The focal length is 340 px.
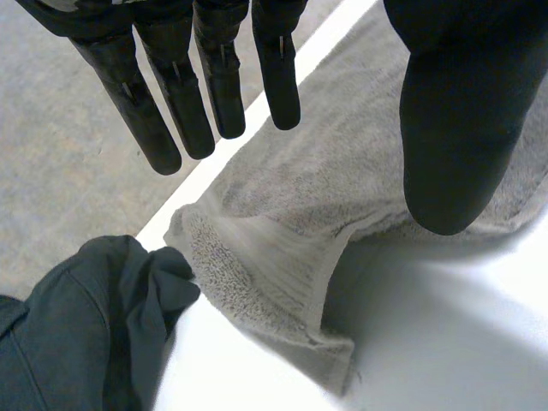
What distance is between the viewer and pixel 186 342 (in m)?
0.285

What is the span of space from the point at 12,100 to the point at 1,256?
26.4 centimetres

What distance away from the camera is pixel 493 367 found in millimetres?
163

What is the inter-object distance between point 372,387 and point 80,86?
0.634 m

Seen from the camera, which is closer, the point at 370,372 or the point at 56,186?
the point at 370,372

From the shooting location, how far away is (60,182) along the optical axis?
590 mm

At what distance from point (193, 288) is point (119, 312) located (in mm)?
67

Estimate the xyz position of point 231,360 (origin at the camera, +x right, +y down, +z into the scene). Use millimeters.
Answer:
(-32, 112, 247)

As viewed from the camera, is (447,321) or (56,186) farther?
(56,186)

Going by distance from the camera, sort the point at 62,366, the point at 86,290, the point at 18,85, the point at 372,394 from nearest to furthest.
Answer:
the point at 372,394 < the point at 62,366 < the point at 86,290 < the point at 18,85

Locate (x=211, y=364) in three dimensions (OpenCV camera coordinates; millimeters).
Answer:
(-49, 119, 255)

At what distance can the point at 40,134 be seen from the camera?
565 millimetres

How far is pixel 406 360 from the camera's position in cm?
18.3

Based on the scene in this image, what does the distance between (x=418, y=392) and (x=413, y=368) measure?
13 millimetres

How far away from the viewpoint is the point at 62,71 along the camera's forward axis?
0.562m

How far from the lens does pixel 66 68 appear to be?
56.3 cm

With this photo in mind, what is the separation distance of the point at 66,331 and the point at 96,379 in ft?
0.152

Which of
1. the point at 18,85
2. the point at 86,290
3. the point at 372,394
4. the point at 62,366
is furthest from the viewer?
the point at 18,85

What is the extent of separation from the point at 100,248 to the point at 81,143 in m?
0.351

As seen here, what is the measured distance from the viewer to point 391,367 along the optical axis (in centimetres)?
18.2

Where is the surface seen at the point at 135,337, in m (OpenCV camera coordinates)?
(-0.116, 0.108, 0.279)

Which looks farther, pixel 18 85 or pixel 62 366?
pixel 18 85

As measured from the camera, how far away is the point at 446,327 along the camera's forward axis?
7.14 inches
